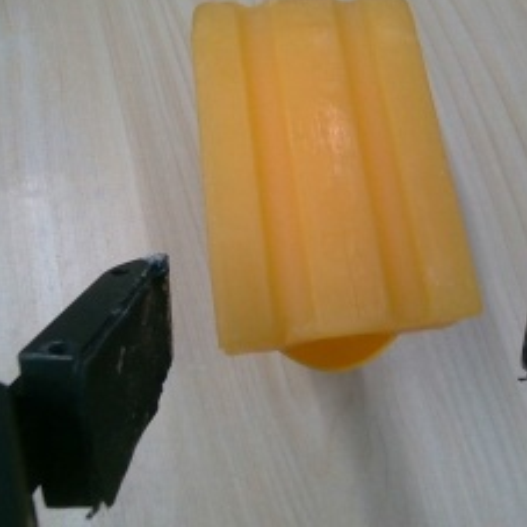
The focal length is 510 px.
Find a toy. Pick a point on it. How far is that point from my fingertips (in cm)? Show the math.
Where the fingertips would meet: at (338, 277), depth: about 11.2 cm
Toy: at (330, 165), depth: about 14.4 cm
Ahead = object depth - fingertip depth = 14.4 - 11.2 = 3.2 cm
Right of the fingertips: about 0.0 cm
Down from the fingertips: about -3.0 cm
Distance = sqrt(ahead^2 + right^2 + down^2) = sqrt(3.2^2 + 0.0^2 + (-3.0)^2) = 4.4 cm
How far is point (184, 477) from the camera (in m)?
0.196
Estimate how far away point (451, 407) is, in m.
0.210
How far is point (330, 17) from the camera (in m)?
0.159
